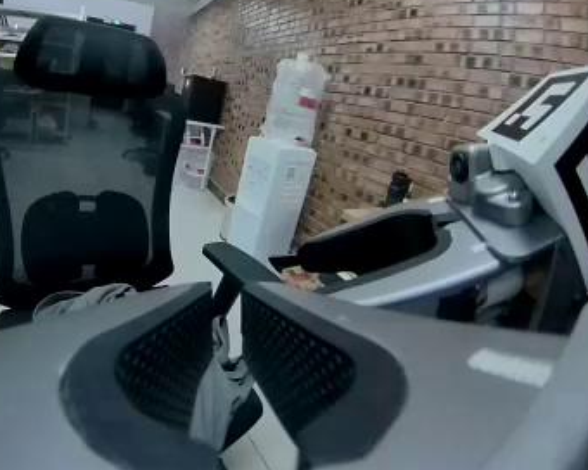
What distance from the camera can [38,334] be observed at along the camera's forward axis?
0.053m

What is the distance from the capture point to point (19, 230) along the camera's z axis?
39.7 cm

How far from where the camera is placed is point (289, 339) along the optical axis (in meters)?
0.095

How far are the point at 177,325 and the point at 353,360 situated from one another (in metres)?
0.056

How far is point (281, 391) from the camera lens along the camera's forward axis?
10.8 centimetres

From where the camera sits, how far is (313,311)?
0.092 m

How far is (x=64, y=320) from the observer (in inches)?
2.45

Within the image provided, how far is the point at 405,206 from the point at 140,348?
0.175m

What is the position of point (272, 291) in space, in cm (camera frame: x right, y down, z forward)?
(-0.8, 2.2, 10.7)

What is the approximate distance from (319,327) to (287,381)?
3.3 cm

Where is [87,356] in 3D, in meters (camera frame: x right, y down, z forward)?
(-0.049, 0.035, 0.054)

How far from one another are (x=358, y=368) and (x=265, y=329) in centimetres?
4.6

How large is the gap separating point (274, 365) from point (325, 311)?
3.5 centimetres

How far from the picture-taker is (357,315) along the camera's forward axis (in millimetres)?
91

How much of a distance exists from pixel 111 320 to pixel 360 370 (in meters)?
0.071

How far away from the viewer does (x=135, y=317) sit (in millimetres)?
74

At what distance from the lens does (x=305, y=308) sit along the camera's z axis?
3.73 inches

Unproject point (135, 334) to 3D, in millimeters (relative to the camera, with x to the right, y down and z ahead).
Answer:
(-43, 31, 67)
